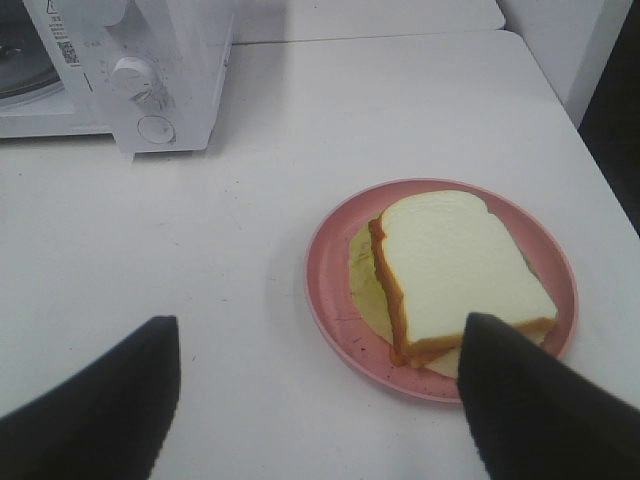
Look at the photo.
> does the round pink plate at (x=330, y=290) sit further than 30 centimetres away from the lens
Yes.
> does the spot at pixel (x=330, y=59) sit further than 90 centimetres away from the lens
No.
> does the spot at pixel (x=121, y=197) sit further than 70 centimetres away from the lens
No.
> does the spot at pixel (x=287, y=80) sit further than 35 centimetres away from the lens
Yes.
> does the spot at pixel (x=83, y=271) sit further than 28 centimetres away from the lens
Yes.
> does the spot at pixel (x=93, y=461) sit further than 11 centimetres away from the lens
No.
> distance camera the spot at pixel (x=384, y=168)
Give it in centimetres.
52.4 centimetres.
> The round pink plate at (x=330, y=290) from the spot at pixel (x=384, y=168), distance (centimetres)?
16.7 centimetres.
